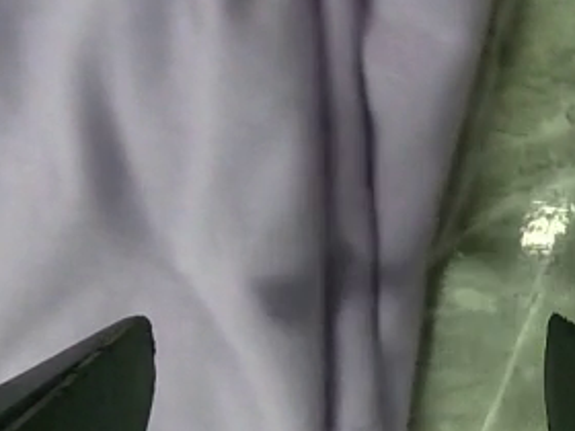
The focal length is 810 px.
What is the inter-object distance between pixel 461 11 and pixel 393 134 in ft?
0.085

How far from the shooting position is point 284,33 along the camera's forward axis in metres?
0.139

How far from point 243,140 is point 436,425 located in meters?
0.078

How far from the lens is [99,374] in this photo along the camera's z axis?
0.122 metres

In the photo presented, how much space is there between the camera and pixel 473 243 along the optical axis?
0.519 ft

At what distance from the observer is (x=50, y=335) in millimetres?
211

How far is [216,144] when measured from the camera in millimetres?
156

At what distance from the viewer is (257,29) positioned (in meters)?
0.141

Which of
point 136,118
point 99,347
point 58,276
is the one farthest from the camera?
point 58,276

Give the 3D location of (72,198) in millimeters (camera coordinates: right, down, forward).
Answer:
(-47, -4, 185)

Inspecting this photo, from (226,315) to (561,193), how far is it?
75mm

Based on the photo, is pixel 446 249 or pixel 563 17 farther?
pixel 446 249

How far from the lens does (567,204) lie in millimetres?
145

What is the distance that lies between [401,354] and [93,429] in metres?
0.069

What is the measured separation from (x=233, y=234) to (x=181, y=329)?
0.041m

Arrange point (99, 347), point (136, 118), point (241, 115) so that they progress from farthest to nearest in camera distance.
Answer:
1. point (136, 118)
2. point (241, 115)
3. point (99, 347)

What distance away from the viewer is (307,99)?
143 millimetres

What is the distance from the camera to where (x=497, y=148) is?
14.9 centimetres

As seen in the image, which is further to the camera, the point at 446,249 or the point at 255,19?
the point at 446,249

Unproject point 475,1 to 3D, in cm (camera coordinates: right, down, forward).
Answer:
(3.1, -3.5, 13.0)

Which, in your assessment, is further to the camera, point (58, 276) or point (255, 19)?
point (58, 276)

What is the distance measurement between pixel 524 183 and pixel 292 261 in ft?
0.153

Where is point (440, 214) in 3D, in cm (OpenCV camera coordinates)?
(3.1, 0.0, 16.0)
